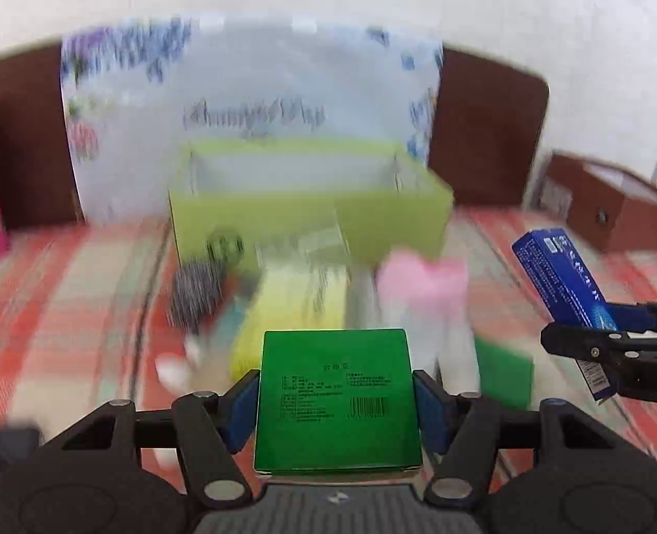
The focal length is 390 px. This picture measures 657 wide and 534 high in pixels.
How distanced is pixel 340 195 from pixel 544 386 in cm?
25.4

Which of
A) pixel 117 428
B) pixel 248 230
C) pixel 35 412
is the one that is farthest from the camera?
pixel 248 230

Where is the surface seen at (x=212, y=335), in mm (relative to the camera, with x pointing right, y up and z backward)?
(-81, -47, -258)

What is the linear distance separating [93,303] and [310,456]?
0.988 feet

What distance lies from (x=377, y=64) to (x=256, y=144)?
183 millimetres

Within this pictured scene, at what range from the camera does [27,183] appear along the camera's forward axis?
39.6 cm

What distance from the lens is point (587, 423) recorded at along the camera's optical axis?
0.072 meters

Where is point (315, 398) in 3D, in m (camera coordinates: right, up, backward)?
(-0.005, -0.044, -0.125)

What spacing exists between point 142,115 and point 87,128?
0.074 metres

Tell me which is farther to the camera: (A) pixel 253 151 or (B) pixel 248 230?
(A) pixel 253 151

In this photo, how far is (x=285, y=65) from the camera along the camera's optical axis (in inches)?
16.25

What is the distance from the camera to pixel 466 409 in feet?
0.310

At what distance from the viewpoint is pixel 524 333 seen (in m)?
0.347

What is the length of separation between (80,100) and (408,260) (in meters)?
0.415

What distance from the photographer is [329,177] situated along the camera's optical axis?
0.499 metres

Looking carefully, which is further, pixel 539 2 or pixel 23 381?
pixel 539 2

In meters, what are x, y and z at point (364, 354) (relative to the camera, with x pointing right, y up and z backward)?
(0.013, -0.031, -0.137)

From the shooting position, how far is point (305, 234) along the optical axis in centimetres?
36.4

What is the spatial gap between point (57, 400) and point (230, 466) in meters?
0.255

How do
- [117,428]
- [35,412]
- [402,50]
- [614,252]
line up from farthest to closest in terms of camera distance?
1. [614,252]
2. [402,50]
3. [35,412]
4. [117,428]

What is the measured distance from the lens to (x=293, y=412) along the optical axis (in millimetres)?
122

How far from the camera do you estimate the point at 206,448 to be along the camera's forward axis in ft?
0.238

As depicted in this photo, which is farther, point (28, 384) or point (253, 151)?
point (253, 151)
